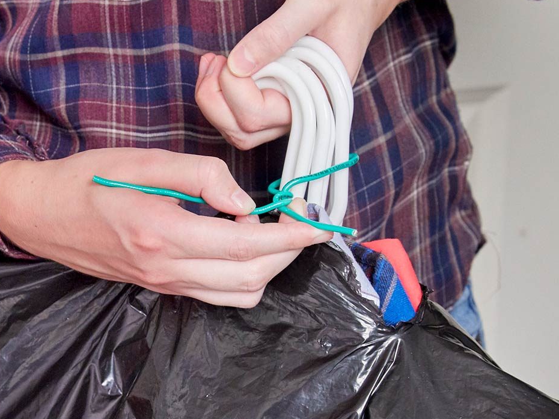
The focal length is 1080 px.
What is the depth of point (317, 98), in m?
0.541
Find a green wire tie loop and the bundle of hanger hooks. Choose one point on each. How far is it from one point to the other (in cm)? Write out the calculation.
Green wire tie loop: pixel (273, 189), depth ≈ 55.4 cm
Bundle of hanger hooks: pixel (307, 134), depth ≈ 54.6 cm
Difference across the image ≈ 3.2 cm
Depth difference = 55.4 - 54.6 = 0.8 cm
Total distance = √(difference across the image² + depth difference²) = √(3.2² + 0.8²) = 3.3 cm
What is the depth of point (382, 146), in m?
0.652
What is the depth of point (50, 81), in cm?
64.1
